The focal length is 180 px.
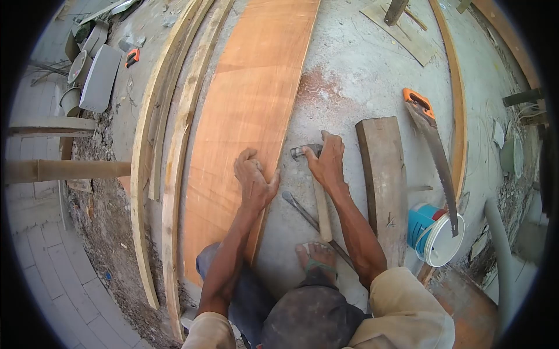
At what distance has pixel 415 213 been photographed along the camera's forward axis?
470 millimetres

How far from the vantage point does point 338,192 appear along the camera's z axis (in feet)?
1.293

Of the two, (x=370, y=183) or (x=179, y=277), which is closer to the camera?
(x=370, y=183)

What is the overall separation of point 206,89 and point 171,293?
0.870 m

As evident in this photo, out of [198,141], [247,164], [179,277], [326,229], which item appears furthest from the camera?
[179,277]

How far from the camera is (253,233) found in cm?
48.6

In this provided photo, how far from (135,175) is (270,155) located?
52.7 centimetres

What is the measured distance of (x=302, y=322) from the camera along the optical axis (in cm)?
15.9

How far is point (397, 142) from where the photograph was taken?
424 mm

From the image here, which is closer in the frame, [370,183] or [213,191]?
[370,183]

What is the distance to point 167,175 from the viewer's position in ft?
1.786

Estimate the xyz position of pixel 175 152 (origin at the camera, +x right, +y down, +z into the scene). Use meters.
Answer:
(-0.361, -0.072, 0.538)

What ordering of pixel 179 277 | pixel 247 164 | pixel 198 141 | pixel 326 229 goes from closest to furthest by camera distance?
1. pixel 247 164
2. pixel 326 229
3. pixel 198 141
4. pixel 179 277

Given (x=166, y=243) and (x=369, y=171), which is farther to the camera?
(x=166, y=243)

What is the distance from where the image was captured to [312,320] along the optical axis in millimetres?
160

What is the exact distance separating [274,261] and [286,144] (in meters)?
0.400

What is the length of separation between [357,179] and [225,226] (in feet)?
1.446

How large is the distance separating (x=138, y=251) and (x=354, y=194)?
2.980ft

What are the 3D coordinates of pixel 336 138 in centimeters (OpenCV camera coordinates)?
(14.7, -9.3, 45.3)

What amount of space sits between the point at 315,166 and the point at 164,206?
1.753 ft

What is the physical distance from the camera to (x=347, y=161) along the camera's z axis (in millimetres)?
531

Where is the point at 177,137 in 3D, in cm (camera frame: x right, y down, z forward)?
(-35.6, -12.4, 53.7)

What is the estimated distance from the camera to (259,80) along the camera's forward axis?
0.478 m
